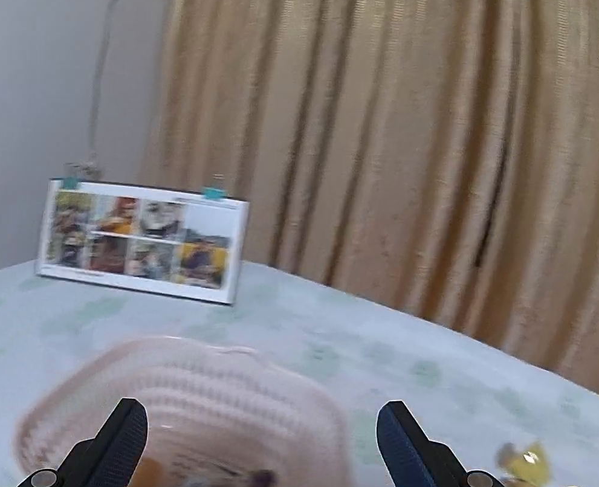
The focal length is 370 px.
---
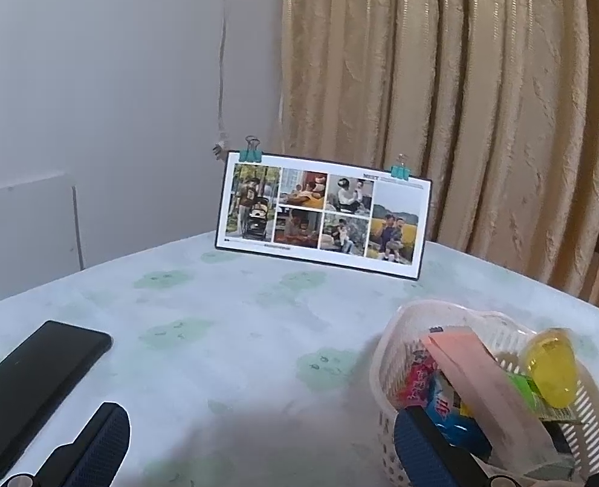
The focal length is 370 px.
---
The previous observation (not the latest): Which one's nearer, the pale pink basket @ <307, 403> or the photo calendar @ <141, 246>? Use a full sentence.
Weighing the pale pink basket @ <307, 403> against the photo calendar @ <141, 246> for camera distance, the nearer is the pale pink basket.

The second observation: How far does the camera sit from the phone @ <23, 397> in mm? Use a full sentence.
The picture puts the phone @ <23, 397> at a depth of 184 millimeters.

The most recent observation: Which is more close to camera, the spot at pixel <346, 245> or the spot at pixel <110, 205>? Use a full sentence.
The spot at pixel <346, 245> and the spot at pixel <110, 205> differ in depth, and the closer of them is the spot at pixel <346, 245>.

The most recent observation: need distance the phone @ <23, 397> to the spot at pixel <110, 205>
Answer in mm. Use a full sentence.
In the real scene, the phone @ <23, 397> and the spot at pixel <110, 205> are separated by 741 millimeters, point to point.

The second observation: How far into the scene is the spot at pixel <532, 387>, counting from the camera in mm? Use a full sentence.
The spot at pixel <532, 387> sits 188 millimeters from the camera.

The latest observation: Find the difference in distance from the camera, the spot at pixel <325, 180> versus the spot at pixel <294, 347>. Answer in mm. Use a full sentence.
Compared with the spot at pixel <294, 347>, the spot at pixel <325, 180> is farther from the lens by 194 millimeters.

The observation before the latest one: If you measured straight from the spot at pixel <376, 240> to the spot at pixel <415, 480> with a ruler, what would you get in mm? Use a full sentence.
The Euclidean distance from the spot at pixel <376, 240> to the spot at pixel <415, 480> measures 906 millimeters.

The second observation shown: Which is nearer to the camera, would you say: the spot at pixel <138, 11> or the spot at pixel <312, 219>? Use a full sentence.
Of the spot at pixel <138, 11> and the spot at pixel <312, 219>, the shallower in depth is the spot at pixel <312, 219>.

